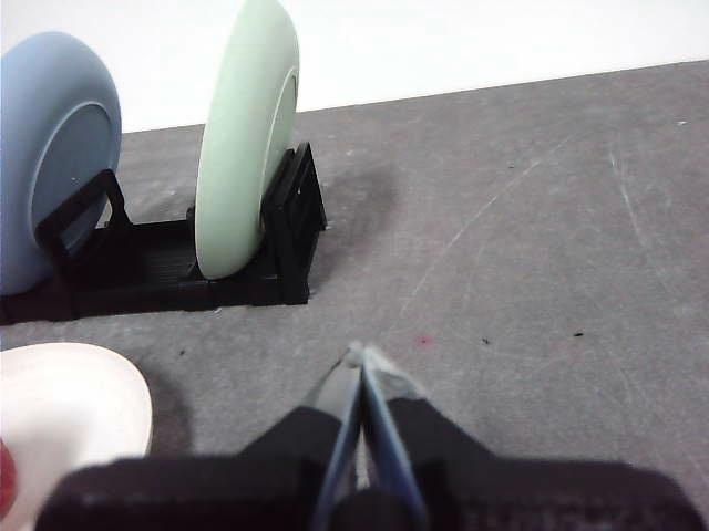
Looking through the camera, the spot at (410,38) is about 703 mm away.
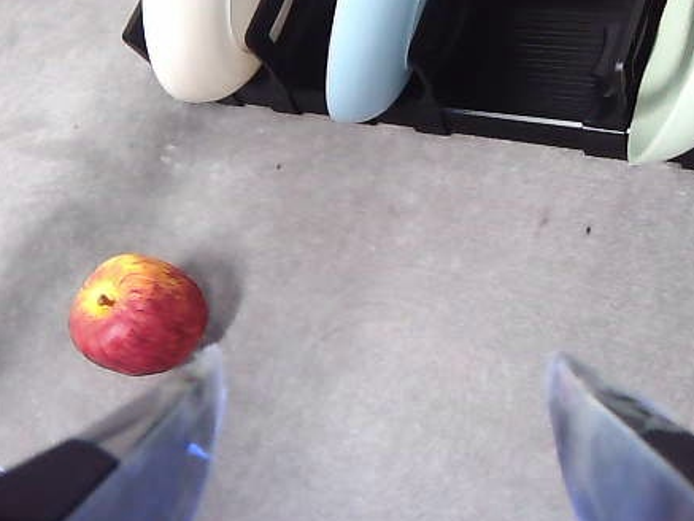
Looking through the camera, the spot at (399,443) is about 386 mm away.
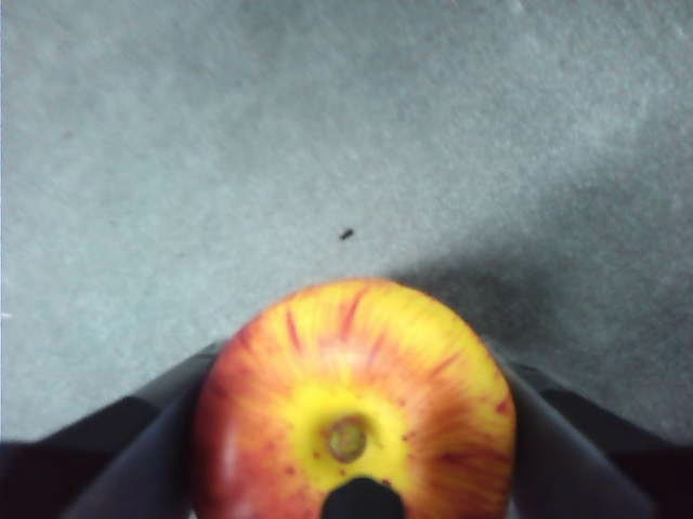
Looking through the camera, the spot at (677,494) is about 64 mm away.
